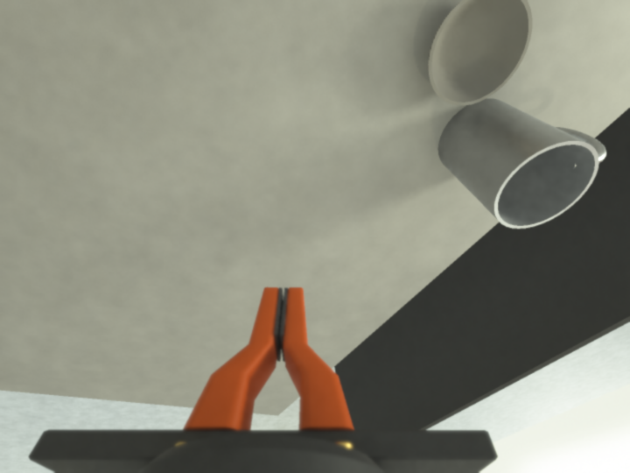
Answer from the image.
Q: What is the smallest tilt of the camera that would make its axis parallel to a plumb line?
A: 41 deg
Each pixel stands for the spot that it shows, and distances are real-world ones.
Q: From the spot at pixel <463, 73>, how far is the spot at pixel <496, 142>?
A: 8.3 cm
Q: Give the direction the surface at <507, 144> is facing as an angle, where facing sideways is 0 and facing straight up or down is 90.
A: 0 deg
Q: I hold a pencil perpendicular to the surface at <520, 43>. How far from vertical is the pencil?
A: 66 deg
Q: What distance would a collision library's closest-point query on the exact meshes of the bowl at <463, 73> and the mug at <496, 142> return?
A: 1.3 cm
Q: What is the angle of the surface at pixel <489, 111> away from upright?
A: 0 deg
